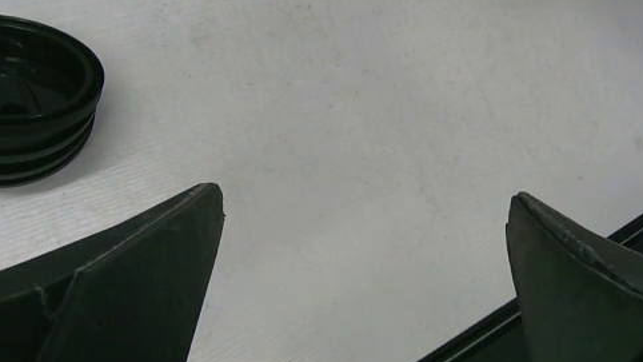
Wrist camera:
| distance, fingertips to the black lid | 0.24m. |
